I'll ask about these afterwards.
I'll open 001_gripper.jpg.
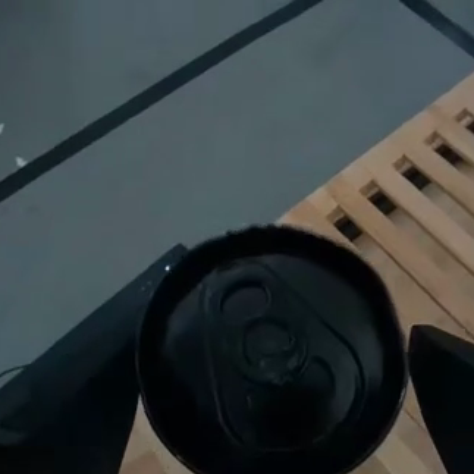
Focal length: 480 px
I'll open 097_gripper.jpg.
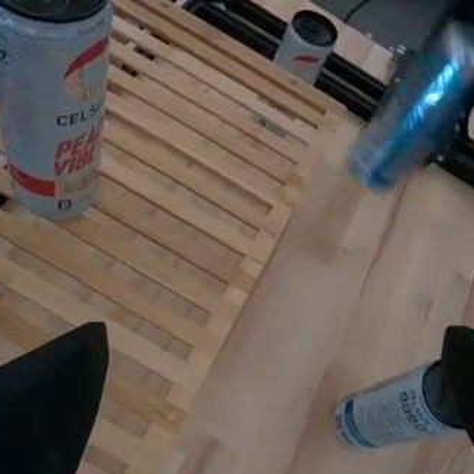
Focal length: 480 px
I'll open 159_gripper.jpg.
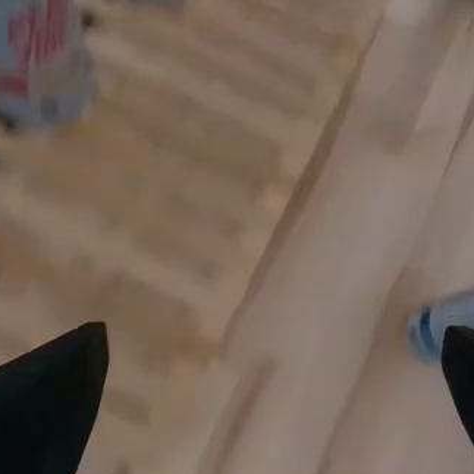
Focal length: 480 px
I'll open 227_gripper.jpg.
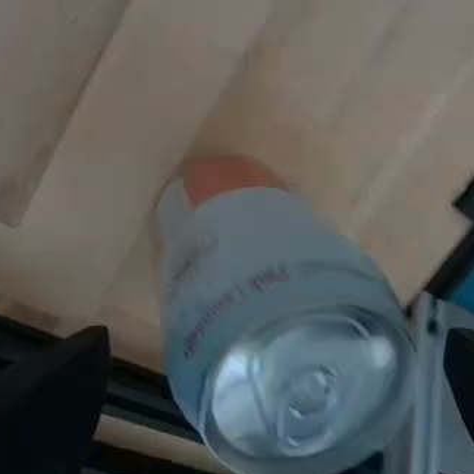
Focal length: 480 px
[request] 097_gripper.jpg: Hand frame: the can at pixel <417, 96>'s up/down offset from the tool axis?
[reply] Around 2.2 inches up, I think.
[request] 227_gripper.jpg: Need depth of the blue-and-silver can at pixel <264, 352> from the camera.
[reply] Roughly 4.4 inches.
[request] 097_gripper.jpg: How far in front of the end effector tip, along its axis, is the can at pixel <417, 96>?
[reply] 12.3 inches or so.
